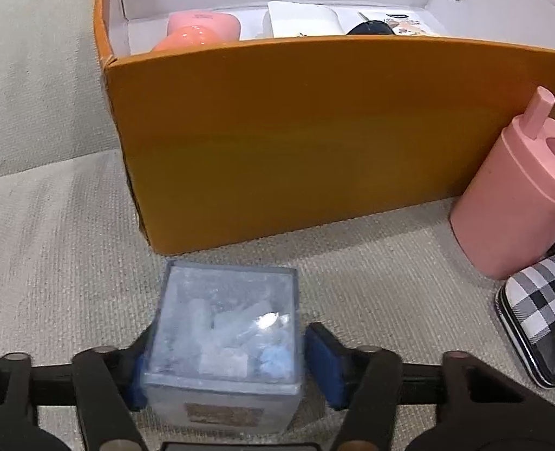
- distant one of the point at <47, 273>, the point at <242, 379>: point at <47, 273>
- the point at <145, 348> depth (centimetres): 11
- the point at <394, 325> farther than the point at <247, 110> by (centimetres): 5
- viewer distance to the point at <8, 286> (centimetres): 16
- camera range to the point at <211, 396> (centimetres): 10
